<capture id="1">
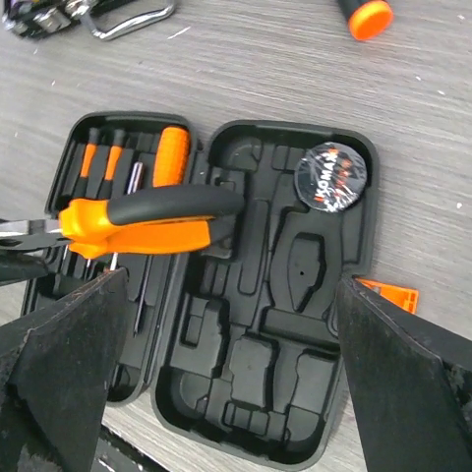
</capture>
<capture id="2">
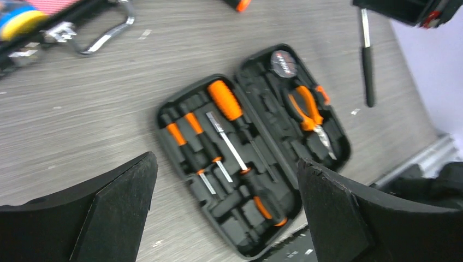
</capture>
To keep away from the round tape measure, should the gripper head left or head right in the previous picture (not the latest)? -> left
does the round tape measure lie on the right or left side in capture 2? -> left
